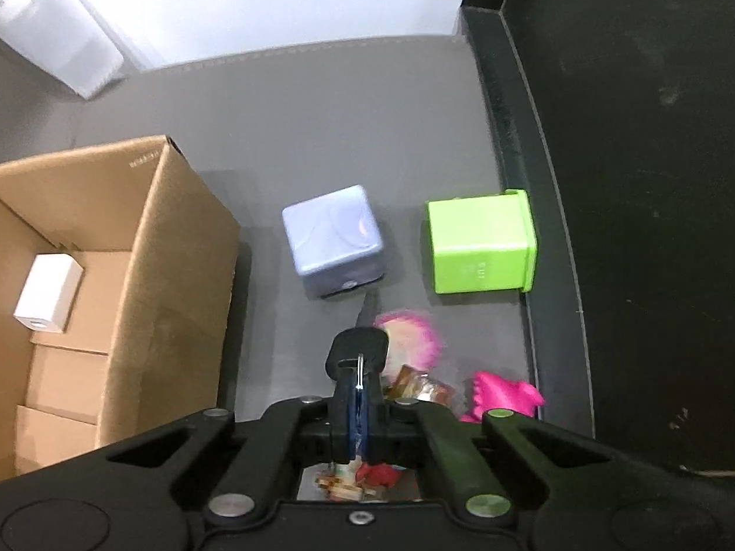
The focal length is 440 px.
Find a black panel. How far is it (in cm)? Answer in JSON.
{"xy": [671, 182], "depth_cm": 14.7}
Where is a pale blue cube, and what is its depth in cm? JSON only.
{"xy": [335, 246], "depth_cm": 20.1}
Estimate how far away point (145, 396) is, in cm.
13.7
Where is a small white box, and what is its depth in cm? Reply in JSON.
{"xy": [48, 293], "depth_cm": 20.5}
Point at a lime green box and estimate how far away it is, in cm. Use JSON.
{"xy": [478, 246], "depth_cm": 19.5}
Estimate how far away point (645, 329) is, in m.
0.17
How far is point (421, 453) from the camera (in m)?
0.09
